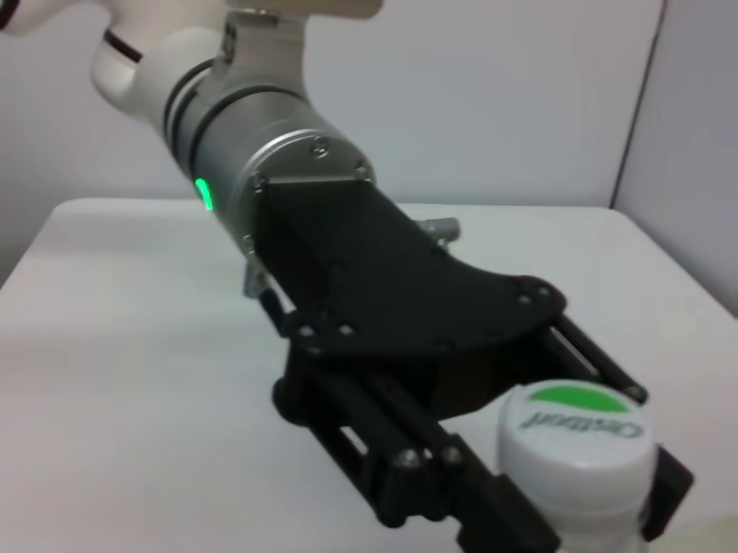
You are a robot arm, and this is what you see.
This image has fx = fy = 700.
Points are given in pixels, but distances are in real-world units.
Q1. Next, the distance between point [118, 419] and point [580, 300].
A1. 38.6 cm

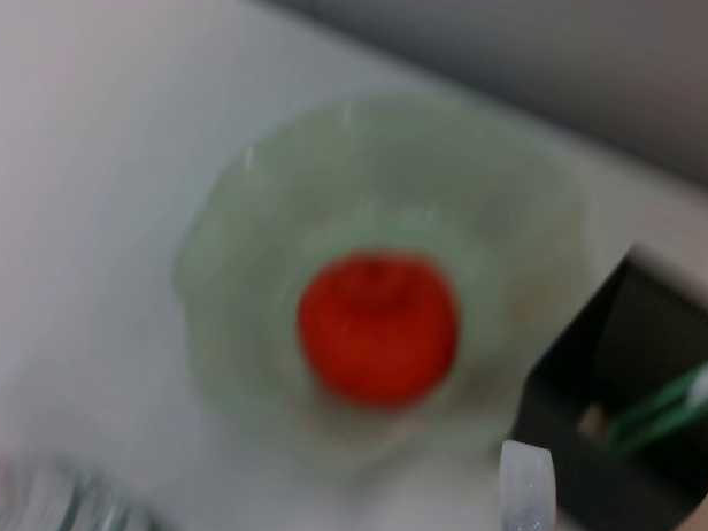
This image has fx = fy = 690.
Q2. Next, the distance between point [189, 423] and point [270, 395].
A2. 5.0 cm

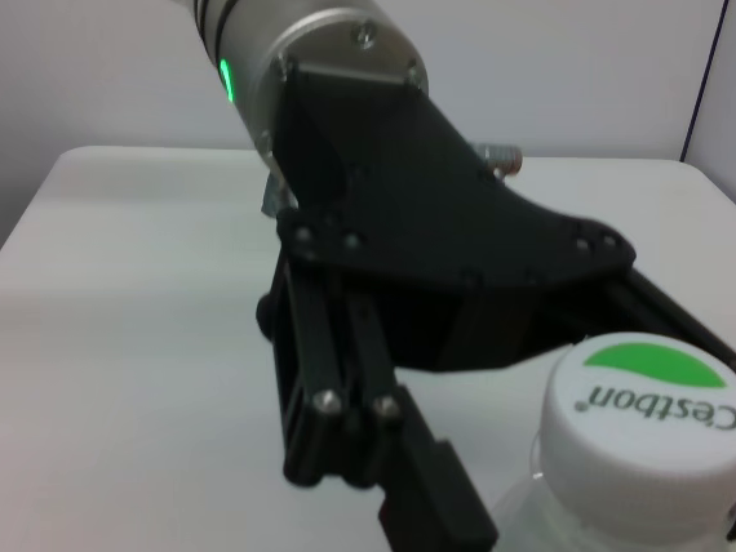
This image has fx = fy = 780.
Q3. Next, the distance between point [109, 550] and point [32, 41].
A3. 49.0 cm

